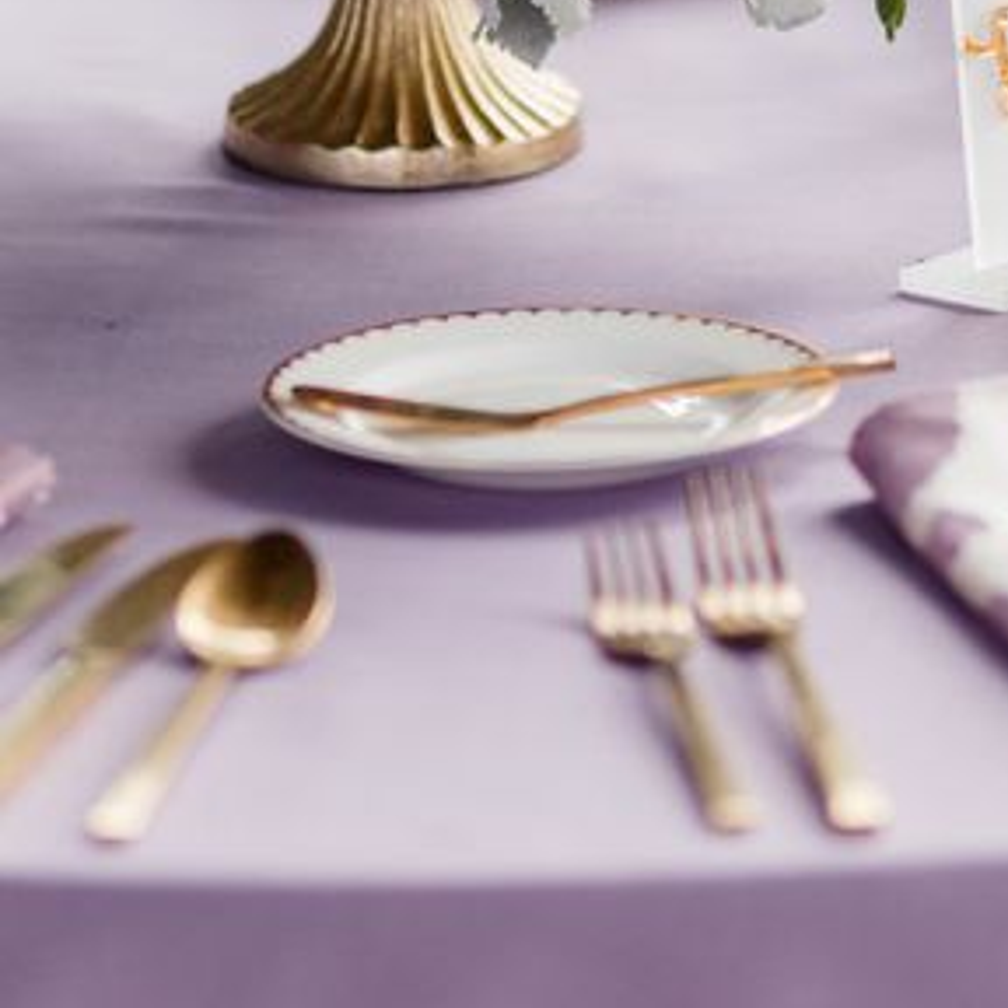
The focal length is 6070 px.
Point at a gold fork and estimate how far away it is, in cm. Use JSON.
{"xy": [775, 624], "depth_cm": 150.5}
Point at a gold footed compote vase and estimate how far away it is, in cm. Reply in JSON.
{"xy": [379, 15], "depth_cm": 184.7}
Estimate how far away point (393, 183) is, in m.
1.84
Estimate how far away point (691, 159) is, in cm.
187.9
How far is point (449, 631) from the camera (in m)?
1.51
